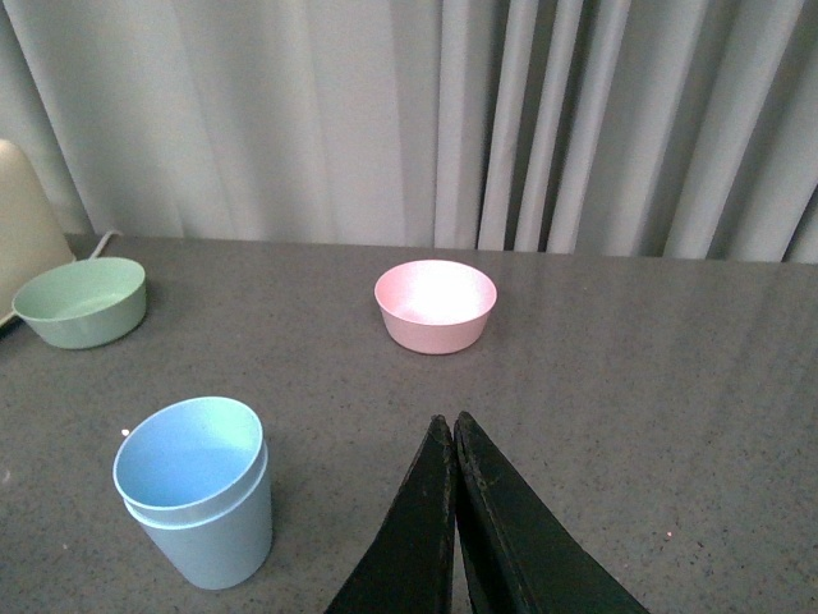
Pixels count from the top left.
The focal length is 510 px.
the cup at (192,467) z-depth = 32.2cm.
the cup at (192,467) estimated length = 11.1cm.
